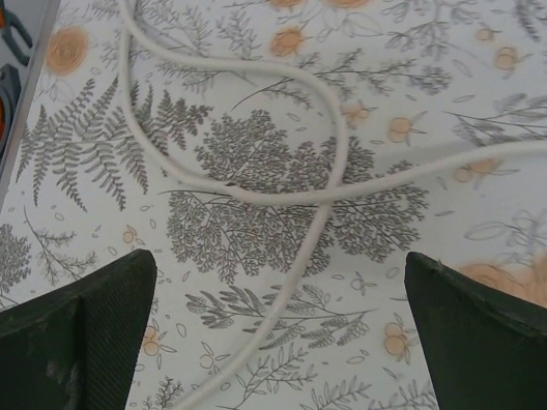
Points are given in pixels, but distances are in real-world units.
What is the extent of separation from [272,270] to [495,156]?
0.134 metres

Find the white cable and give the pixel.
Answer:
(333, 135)

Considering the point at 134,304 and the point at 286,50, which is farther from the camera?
the point at 286,50

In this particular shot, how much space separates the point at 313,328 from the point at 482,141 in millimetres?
139

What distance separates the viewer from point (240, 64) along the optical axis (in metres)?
0.261

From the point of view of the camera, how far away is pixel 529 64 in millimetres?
221

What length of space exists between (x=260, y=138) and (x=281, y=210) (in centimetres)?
4.9

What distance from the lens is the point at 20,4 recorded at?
14.55 inches

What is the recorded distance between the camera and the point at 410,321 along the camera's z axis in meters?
0.212

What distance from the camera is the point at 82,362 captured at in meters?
0.096

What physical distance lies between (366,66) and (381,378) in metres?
0.178

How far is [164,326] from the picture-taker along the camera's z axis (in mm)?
248

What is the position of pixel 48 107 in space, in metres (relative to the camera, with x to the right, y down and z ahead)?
(-0.171, -0.074, 0.306)

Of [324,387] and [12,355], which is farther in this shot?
[324,387]

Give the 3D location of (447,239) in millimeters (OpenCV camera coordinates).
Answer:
(93, 19, 215)

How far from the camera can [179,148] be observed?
269 millimetres

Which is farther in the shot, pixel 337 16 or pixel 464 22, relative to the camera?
pixel 337 16

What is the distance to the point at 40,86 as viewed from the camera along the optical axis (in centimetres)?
31.2
